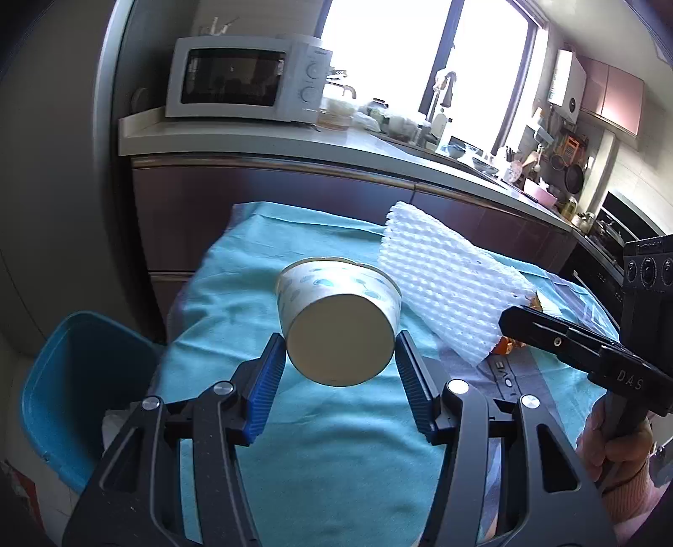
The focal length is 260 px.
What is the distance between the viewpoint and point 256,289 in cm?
24.2

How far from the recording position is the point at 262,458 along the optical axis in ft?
0.418

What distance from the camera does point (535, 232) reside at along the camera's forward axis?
3.317 feet

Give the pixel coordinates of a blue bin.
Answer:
(63, 400)

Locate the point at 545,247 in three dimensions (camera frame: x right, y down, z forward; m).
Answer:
(1.186, -0.139, 1.147)

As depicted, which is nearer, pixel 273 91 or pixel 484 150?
pixel 273 91

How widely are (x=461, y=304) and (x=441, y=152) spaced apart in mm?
1290

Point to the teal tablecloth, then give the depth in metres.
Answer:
(320,442), 0.147 metres

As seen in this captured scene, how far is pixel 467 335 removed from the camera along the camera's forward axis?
0.485 feet

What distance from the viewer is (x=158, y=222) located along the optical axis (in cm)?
50.2

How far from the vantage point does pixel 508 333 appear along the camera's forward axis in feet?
0.414

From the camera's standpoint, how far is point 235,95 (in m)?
0.534

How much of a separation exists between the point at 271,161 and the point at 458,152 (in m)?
1.120

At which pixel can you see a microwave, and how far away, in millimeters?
(248,78), 511 millimeters

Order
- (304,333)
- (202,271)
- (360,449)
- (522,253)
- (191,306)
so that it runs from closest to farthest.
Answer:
(304,333) < (360,449) < (191,306) < (202,271) < (522,253)

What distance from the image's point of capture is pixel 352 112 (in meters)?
0.763

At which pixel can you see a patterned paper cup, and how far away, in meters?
(341, 324), 0.102 meters

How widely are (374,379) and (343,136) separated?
68.8 cm

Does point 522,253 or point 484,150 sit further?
point 484,150

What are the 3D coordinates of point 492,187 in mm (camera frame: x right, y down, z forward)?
(555, -305, 790)

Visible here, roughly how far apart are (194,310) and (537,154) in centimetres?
203.1
